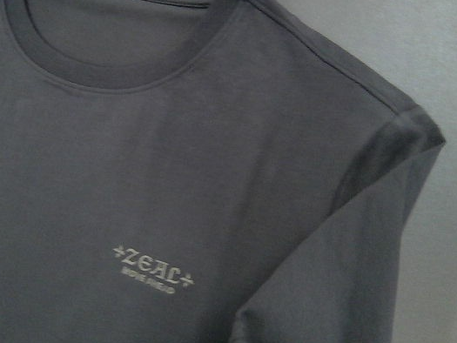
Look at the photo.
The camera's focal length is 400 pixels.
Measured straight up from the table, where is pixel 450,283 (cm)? 0.0cm
